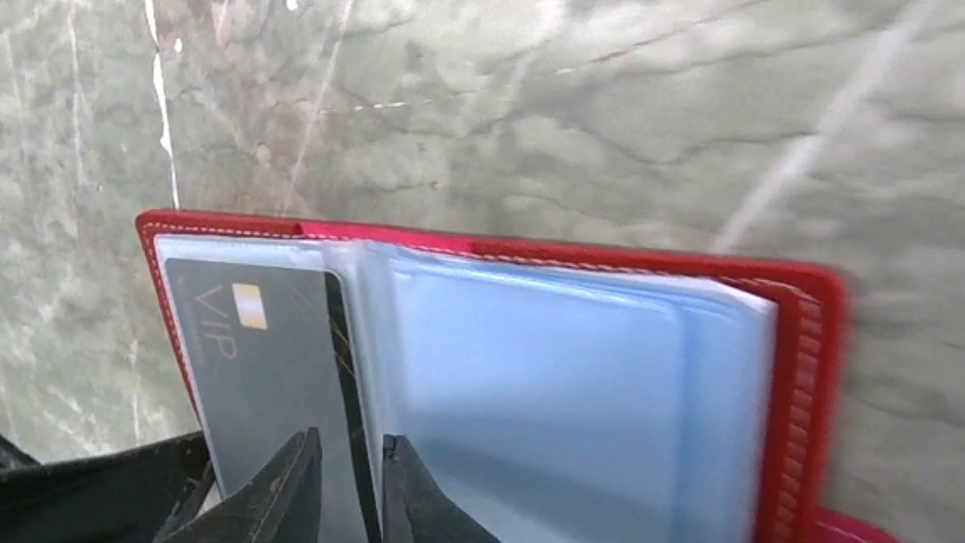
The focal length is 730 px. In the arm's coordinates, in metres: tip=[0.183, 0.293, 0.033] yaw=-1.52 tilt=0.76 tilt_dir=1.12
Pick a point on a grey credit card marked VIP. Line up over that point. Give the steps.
Grey credit card marked VIP: pixel (260, 316)
Spot straight below the gripper: (394, 413)
Error right in the picture ≈ -0.035 m
Error up in the picture ≈ 0.014 m
Picture right, in the arm's axes = (cos(yaw), sin(yaw)) = (cos(-1.52), sin(-1.52)) = (0.051, -0.999)
Picture up, in the arm's axes = (-sin(yaw), cos(yaw)) = (0.999, 0.051)
Move = error right × picture right + error up × picture up = -0.035 × (0.051, -0.999) + 0.014 × (0.999, 0.051) = (0.012, 0.036) m
Goal = tip + move = (0.183, 0.293) + (0.012, 0.036) = (0.195, 0.329) m
Distance to move = √(0.012² + 0.036²) = 0.038 m
Already lined up (within 0.02 m)? 0.038 ≥ 0.02, so no
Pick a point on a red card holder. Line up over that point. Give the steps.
Red card holder: pixel (807, 535)
Spot straight below the gripper: (394, 413)
Error right in the picture ≈ 0.079 m
Error up in the picture ≈ 0.007 m (as if seen from straight overhead; perspective puts the point's pixel below the landing spot)
Picture right, in the arm's axes = (cos(yaw), sin(yaw)) = (cos(-1.52), sin(-1.52)) = (0.051, -0.999)
Picture up, in the arm's axes = (-sin(yaw), cos(yaw)) = (0.999, 0.051)
Move = error right × picture right + error up × picture up = 0.079 × (0.051, -0.999) + 0.007 × (0.999, 0.051) = (0.011, -0.079) m
Goal = tip + move = (0.183, 0.293) + (0.011, -0.079) = (0.194, 0.214) m
Distance to move = √(0.011² + (-0.079)²) = 0.080 m
Already lined up (within 0.02 m)? 0.080 ≥ 0.02, so no
